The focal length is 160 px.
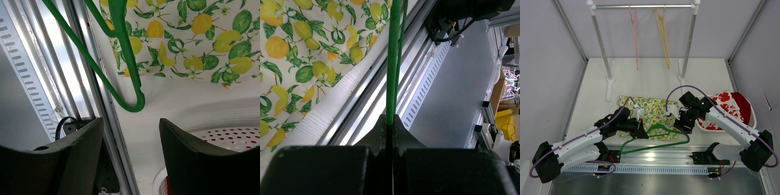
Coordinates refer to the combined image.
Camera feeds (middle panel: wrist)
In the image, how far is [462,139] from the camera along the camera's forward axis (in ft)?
1.852

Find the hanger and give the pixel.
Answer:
(392, 61)

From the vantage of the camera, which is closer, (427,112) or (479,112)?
(427,112)

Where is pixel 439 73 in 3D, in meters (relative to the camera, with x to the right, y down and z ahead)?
(0.127, -0.066, 0.411)

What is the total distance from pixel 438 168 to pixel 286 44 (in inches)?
7.98

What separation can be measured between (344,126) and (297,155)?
21.7 cm

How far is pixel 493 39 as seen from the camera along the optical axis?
29.15 inches

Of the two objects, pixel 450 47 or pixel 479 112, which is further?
pixel 479 112

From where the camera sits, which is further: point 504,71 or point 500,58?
point 504,71

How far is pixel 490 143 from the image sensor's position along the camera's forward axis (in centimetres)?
75.5

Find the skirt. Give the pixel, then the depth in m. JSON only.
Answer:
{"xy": [309, 61], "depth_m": 0.189}

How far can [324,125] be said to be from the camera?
0.219m

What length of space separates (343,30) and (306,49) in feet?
0.176

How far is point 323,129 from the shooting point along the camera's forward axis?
21.8 cm

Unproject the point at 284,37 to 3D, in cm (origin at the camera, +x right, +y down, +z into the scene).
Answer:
(-11.6, -6.7, 17.2)

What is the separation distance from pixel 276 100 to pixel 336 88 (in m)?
0.075

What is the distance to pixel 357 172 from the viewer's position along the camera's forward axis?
31 mm

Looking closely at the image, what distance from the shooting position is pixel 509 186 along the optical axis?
2.9 centimetres

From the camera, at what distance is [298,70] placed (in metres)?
0.183
